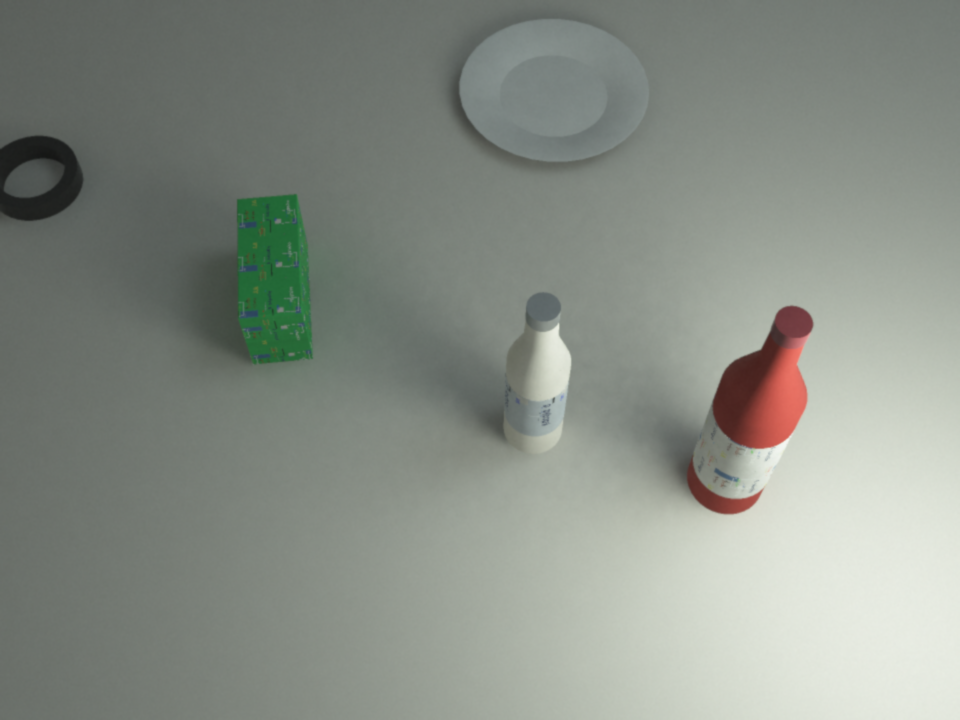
distance camera to the surface at 748,478 = 1.10 m.
depth at the plate @ 554,90 = 1.44 m.
depth of the bottle @ 751,418 = 1.01 m.
the bottle @ 751,418 → the box @ 273,279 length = 0.50 m.
